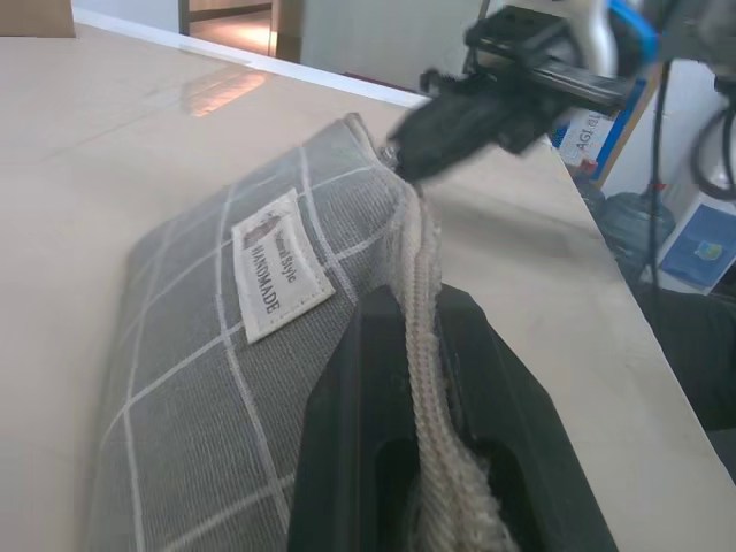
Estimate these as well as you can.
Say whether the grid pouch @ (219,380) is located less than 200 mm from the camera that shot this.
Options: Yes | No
Yes
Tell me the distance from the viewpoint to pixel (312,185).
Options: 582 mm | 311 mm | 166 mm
166 mm
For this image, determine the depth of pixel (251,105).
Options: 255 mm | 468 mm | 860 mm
468 mm
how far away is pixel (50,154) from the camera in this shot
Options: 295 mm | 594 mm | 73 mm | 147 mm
295 mm
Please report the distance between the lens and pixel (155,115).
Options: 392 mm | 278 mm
392 mm
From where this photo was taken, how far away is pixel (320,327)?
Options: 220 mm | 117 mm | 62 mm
117 mm
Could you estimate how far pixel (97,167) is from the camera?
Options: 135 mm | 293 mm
293 mm
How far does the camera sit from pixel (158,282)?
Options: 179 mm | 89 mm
179 mm
